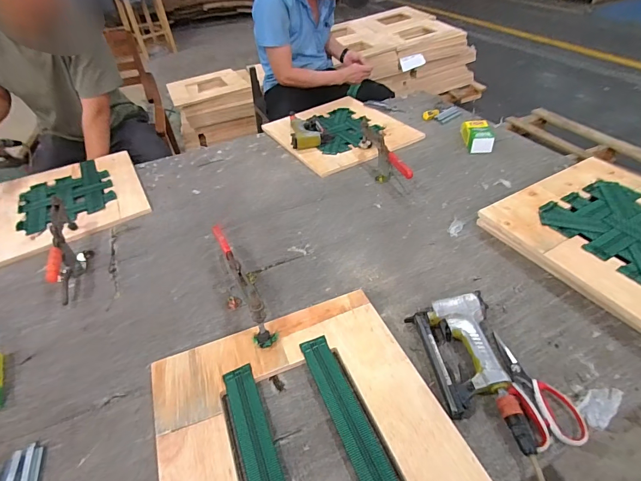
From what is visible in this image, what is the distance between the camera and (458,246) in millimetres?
788

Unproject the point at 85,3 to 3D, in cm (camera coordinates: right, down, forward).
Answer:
(-69.1, -69.8, 105.1)

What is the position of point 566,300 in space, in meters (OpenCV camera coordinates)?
(0.461, 0.112, 0.669)

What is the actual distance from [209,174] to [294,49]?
0.74 metres

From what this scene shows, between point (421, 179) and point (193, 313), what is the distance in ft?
2.32

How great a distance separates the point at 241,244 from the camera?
85.9 centimetres

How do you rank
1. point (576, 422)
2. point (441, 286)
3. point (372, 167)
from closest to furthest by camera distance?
point (576, 422) < point (441, 286) < point (372, 167)

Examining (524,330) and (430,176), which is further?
(430,176)

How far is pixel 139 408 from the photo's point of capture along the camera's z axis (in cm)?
57.1

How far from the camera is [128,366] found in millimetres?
633

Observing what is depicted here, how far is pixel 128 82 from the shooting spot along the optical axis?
1587mm

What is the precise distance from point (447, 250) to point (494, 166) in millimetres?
399

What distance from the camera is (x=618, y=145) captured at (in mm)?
1776

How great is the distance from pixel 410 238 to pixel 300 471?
0.52 meters

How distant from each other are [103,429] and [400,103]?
4.467 ft

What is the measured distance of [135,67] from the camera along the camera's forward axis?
1.61 metres

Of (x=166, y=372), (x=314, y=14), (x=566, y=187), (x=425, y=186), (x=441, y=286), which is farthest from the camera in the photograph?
(x=314, y=14)

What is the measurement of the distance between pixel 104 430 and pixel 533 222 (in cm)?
87.7

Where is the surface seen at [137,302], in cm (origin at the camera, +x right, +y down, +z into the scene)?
(-37.8, 12.8, 73.7)

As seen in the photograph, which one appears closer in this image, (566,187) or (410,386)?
(410,386)

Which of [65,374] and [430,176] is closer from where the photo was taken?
[65,374]

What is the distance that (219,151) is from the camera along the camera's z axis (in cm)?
121.5

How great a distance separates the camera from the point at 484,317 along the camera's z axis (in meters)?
0.62
